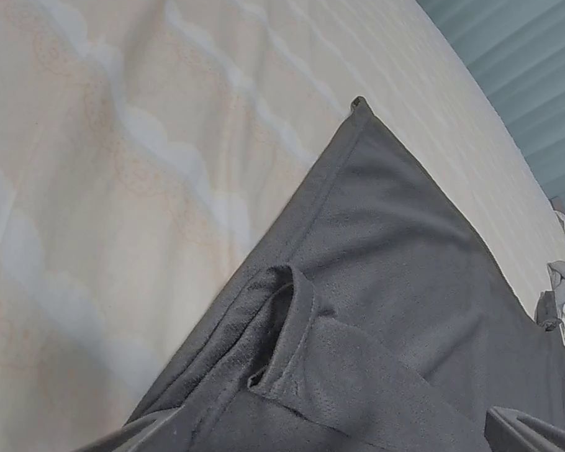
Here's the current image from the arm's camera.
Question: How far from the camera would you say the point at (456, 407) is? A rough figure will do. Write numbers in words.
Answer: one hundred seventy-seven millimetres

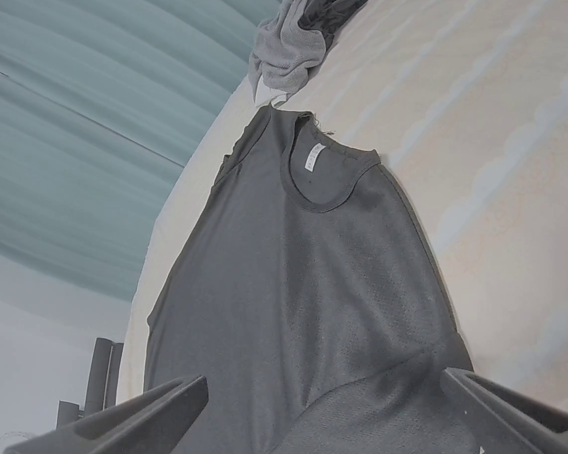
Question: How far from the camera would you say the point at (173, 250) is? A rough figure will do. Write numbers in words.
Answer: six hundred ninety-one millimetres

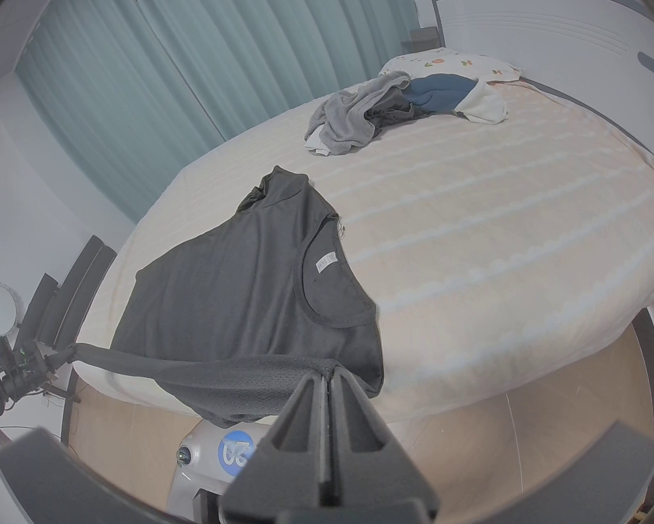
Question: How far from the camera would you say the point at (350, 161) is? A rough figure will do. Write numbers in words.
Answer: four hundred twenty-eight millimetres

